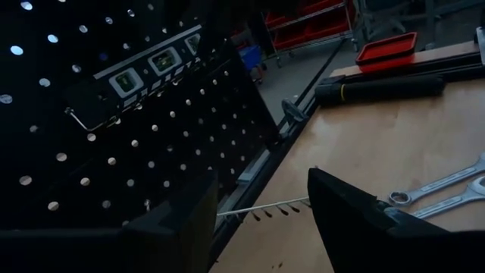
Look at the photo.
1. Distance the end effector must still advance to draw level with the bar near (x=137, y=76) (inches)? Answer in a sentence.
I'd say 7.0 in.
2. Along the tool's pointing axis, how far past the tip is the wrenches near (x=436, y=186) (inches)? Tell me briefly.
About 5.8 in.
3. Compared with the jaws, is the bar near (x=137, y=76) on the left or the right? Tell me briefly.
My answer: left.
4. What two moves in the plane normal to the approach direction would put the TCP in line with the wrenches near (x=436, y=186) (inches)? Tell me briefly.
About 8.3 in right and 3.6 in down.
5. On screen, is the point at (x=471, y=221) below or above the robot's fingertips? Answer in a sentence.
The point at (x=471, y=221) appears below the robot's fingertips in the photo.
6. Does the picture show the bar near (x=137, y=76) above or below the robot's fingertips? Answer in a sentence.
The bar near (x=137, y=76) appears above the robot's fingertips in the picture.
